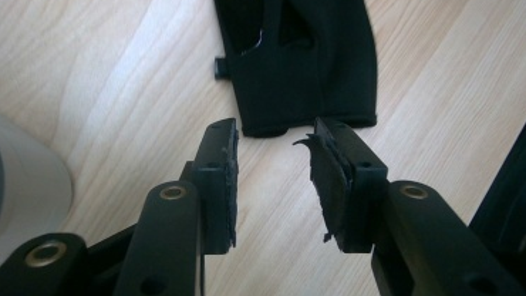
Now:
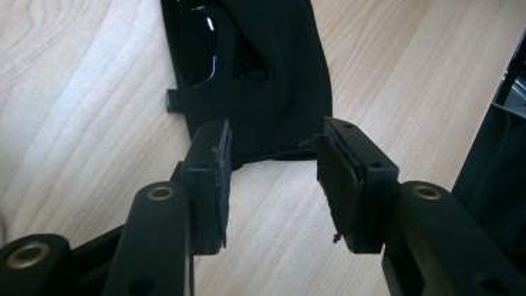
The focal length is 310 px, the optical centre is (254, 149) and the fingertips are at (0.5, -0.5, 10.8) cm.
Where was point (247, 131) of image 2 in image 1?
[292, 99]
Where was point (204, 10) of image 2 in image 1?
out of view
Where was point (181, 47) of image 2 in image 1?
[228, 16]
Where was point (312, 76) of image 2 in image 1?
[357, 44]
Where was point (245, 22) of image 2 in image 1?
out of view
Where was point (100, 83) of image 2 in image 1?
[153, 50]
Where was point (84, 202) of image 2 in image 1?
[139, 162]
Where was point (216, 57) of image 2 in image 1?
[263, 26]
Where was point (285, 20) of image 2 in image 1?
out of view
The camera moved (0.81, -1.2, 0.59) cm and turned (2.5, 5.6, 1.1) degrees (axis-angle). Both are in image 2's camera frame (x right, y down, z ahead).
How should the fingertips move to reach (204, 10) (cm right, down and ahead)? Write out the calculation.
In image 1: out of view, so can't triangulate
Depth by eye ≈ 18.4 cm
Right of the camera = (x - centre x) · depth / focal length = (204 - 254) · 18.4 / 310 = -3.0 cm
Down from the camera = (y - centre y) · depth / focal length = (10 - 149) · 18.4 / 310 = -8.3 cm
Offset = (right, down, depth) - fingertips = (-3.0, -8.3, 18.4) - (0.5, -0.5, 10.8) = (-3.5, -7.8, 7.6) cm
Would closing now pinch that exact spot? no
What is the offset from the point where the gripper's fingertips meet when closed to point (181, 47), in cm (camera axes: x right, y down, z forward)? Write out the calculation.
In image 1: (228, 16)
Lens distortion: small
Corrected for the turn = (228, 16) rotated by (-2.5, -5.6, -1.1) degrees = (195, 31)
Parallax in y = 31 - 47 = -16 px
Pixels from centre = 31 - 149 = -118 px
Depth = (focal length · move down - pixels from centre · move ahead) / parallax = (310 · (-1.2) - (-118) · 0.59) / (-16) = (-372 - (-69.62)) / (-16) = -302.38 / (-16) = 18.9 cm
Right of the camera = (x - centre x) · depth / focal length = (181 - 254) · 18.9 / 310 = -4.5 cm
Down from the camera = (y - centre y) · depth / focal length = (47 - 149) · 18.9 / 310 = -6.2 cm
Offset = (right, down, depth) - fingertips = (-4.5, -6.2, 18.9) - (0.5, -0.5, 10.8) = (-5.0, -5.7, 8.1) cm
Would closing now pinch that exact spot? no
